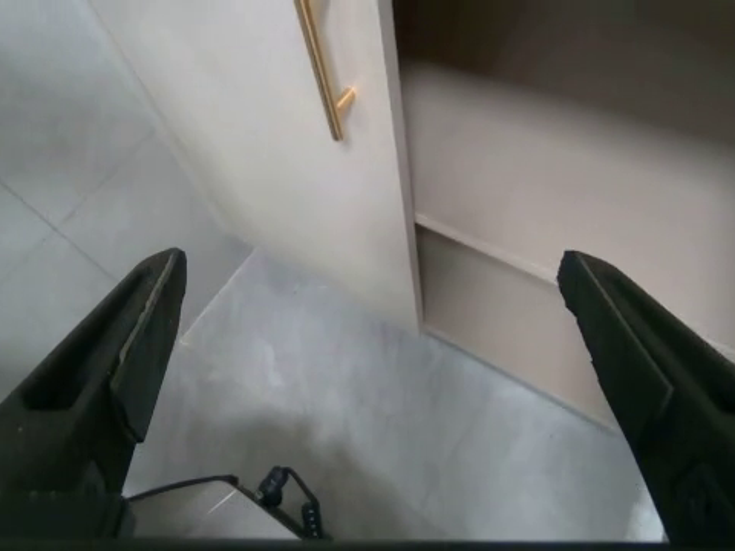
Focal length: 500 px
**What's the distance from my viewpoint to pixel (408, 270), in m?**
0.639 m.

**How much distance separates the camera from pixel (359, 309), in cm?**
92.0 cm.

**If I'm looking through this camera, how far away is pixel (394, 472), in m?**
0.781 m.

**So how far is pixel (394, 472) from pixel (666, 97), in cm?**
61.4 cm.

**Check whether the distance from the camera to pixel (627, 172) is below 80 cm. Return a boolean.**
True

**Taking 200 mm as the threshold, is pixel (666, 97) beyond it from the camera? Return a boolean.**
True

